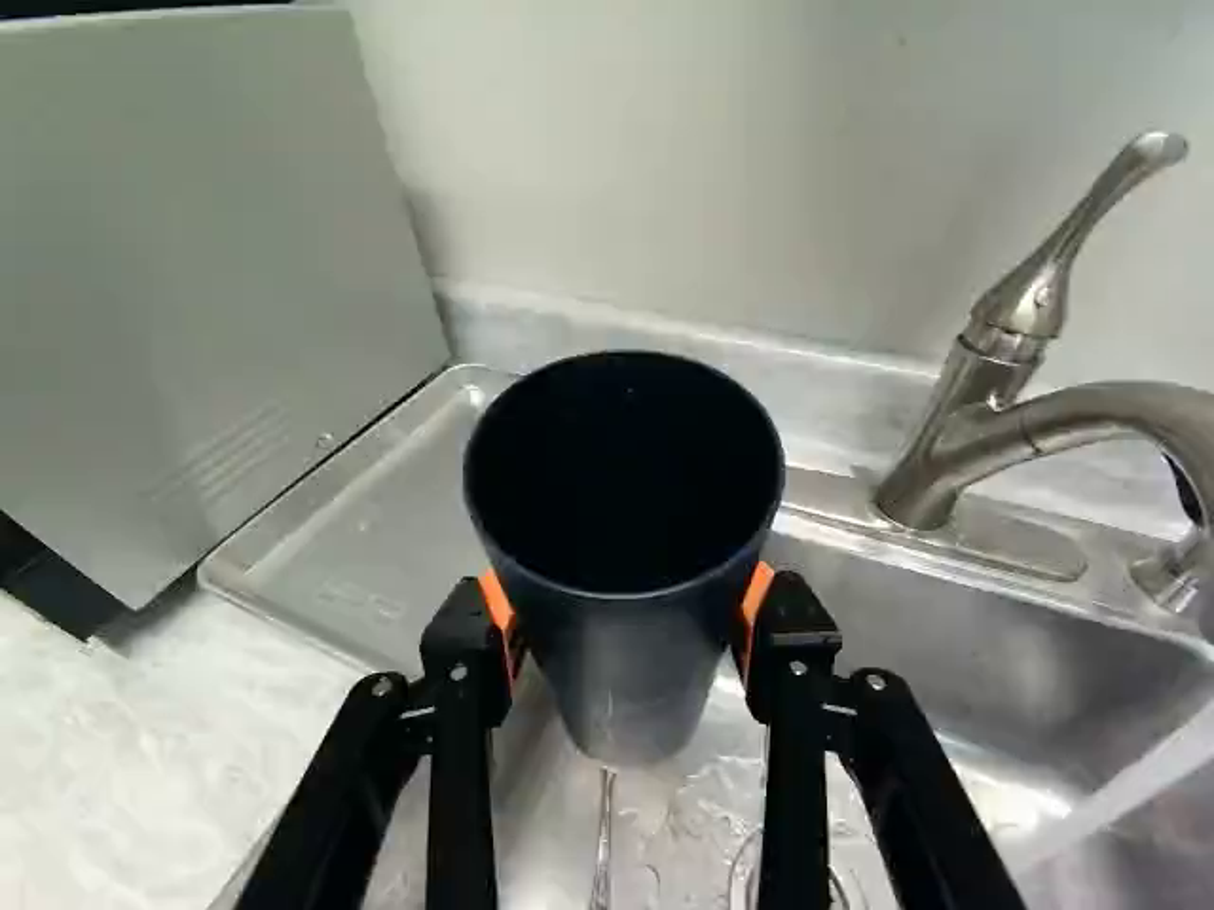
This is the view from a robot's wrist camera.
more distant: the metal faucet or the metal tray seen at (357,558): The metal tray
